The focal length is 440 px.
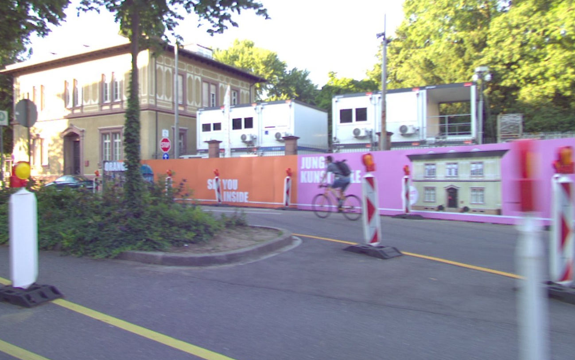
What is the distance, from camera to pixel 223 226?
27.6 feet

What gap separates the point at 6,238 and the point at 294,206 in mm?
10223

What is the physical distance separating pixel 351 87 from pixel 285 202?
2027 centimetres

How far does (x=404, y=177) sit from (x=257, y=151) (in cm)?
1528

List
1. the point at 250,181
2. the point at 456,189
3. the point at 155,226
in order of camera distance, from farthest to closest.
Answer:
1. the point at 250,181
2. the point at 456,189
3. the point at 155,226

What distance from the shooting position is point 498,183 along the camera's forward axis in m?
11.7

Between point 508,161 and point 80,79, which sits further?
point 80,79

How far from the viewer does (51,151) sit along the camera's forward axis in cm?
3474

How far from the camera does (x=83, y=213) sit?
26.1ft

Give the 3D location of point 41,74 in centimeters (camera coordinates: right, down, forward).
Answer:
(-2096, -871, 3536)

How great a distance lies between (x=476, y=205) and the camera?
12131mm

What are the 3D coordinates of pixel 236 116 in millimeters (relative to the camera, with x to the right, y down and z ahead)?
(-3377, -4063, 28754)

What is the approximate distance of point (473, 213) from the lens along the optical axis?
1219cm

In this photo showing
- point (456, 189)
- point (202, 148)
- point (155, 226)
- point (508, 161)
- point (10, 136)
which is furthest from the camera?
point (10, 136)

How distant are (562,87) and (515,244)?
2662 cm

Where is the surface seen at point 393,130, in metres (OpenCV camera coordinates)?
(5.64, -2.62, 24.64)

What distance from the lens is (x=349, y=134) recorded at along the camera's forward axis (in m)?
25.6

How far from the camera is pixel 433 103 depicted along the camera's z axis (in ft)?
87.3

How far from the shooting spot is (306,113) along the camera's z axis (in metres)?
28.9

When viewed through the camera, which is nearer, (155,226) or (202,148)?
(155,226)

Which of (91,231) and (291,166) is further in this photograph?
(291,166)

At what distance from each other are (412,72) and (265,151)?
1537 cm

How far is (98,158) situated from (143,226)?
91.5 ft
